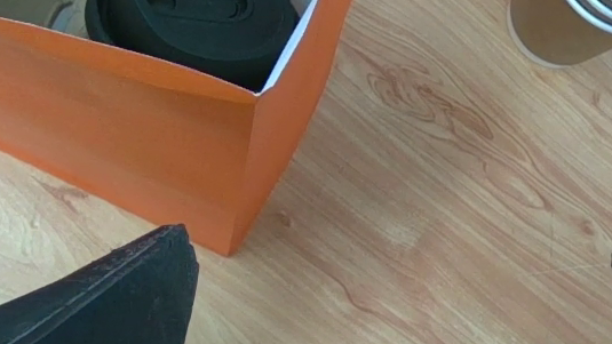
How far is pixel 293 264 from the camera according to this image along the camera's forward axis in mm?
407

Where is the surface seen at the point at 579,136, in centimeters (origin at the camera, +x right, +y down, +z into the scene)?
(17.2, -2.2, 44.3)

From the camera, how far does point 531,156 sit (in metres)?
0.437

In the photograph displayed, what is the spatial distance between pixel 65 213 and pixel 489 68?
25.4 centimetres

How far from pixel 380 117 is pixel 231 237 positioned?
129 millimetres

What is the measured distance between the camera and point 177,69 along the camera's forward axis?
14.3cm

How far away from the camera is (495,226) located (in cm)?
42.5

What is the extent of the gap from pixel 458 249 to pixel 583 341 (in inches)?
3.66

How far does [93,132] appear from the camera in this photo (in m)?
0.230

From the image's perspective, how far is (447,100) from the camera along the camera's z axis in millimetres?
437

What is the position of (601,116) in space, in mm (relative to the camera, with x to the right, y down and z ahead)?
(188, -36, 448)

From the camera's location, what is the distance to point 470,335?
1.346 ft

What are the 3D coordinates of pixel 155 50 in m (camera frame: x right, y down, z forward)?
(-0.055, -0.046, 0.286)

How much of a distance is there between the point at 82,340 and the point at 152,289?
0.027 meters

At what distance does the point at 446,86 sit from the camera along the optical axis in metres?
0.439

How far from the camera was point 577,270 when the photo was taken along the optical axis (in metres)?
0.425
